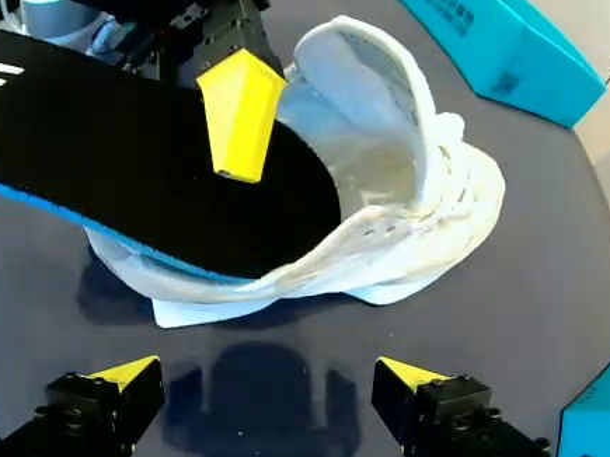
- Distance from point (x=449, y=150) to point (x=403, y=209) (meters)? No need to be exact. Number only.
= 0.08
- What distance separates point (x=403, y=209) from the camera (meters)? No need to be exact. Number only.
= 0.11
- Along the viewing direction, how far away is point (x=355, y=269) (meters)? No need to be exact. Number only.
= 0.15
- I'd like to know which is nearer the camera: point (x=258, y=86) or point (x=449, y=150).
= point (x=258, y=86)
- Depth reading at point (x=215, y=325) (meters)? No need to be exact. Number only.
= 0.18
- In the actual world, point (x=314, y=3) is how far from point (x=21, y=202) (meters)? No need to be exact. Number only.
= 0.49
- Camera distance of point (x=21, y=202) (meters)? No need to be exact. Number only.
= 0.20
